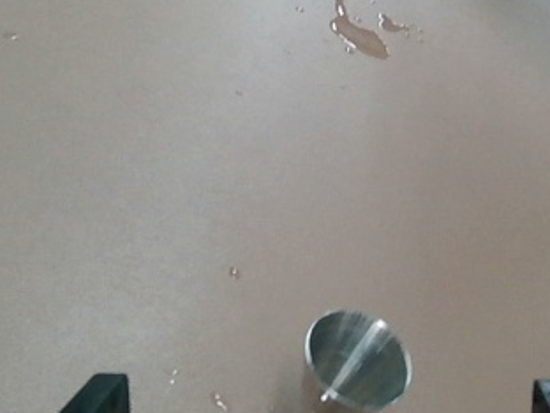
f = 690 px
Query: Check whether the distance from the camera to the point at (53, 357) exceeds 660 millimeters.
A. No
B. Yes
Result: A
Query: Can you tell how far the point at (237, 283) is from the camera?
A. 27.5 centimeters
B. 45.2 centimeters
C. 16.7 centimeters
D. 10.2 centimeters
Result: B
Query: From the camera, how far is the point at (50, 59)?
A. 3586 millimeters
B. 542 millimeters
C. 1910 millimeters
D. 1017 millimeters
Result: B
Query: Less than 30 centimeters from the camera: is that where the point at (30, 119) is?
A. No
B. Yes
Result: A
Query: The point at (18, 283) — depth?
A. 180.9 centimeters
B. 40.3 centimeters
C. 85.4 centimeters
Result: B
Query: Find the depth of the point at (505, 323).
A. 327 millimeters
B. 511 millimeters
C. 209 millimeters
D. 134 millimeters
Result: B
